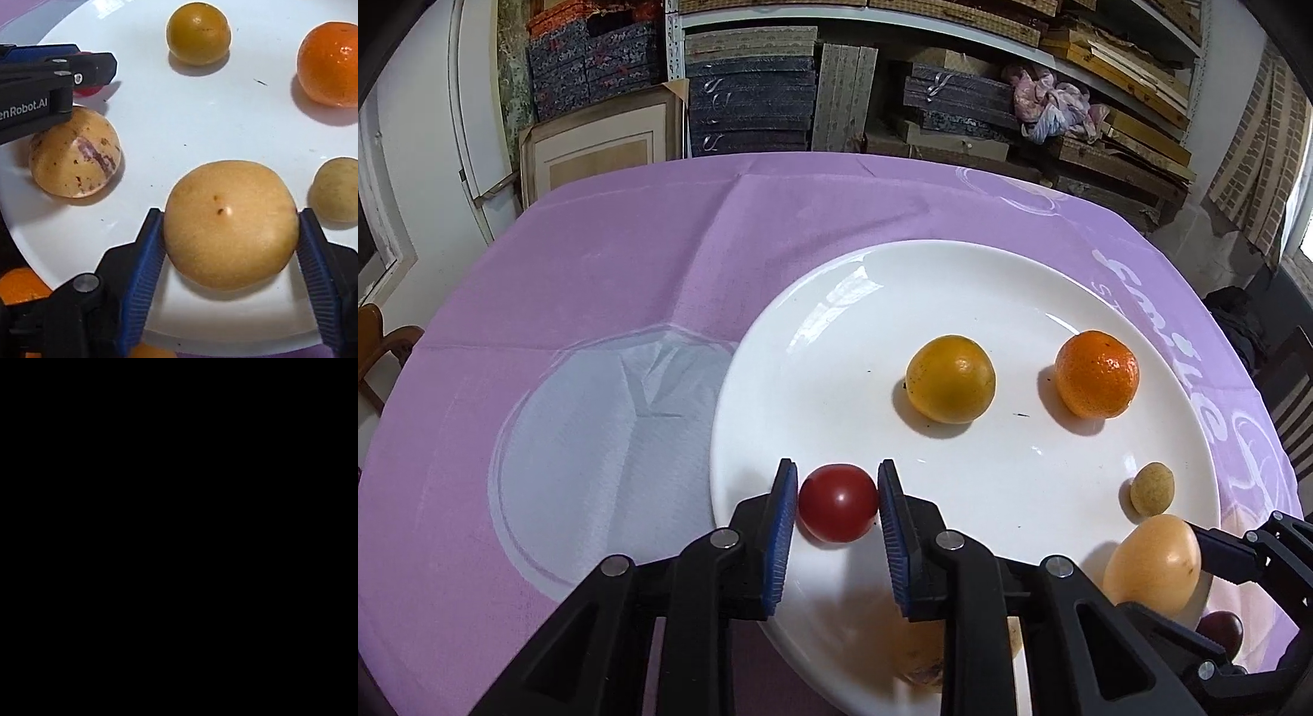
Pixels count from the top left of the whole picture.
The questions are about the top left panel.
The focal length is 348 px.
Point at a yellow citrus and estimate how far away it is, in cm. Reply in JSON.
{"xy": [199, 33], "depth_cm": 18.7}
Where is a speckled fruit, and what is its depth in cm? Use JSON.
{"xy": [75, 150], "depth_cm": 13.6}
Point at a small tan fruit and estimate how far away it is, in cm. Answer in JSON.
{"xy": [343, 188], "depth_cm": 13.1}
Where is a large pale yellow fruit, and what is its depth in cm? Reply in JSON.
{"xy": [230, 232], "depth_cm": 10.3}
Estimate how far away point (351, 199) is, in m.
0.130
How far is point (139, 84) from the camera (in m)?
0.206
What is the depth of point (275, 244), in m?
0.105
